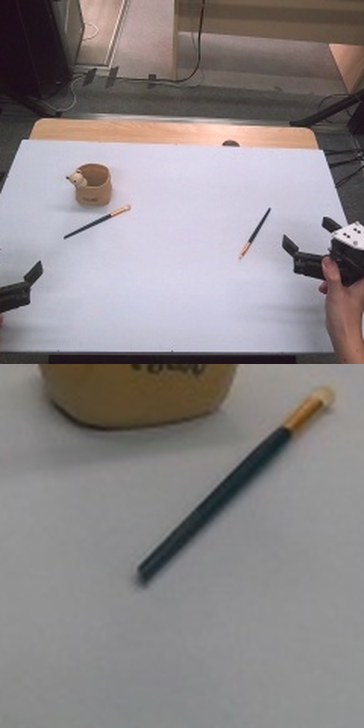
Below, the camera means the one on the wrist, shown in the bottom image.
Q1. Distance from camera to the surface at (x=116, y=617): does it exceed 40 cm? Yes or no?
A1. No

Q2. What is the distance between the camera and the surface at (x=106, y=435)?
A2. 28.0 cm

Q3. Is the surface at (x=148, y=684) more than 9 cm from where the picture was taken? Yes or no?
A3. Yes

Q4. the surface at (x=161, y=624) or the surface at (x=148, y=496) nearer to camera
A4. The surface at (x=161, y=624)

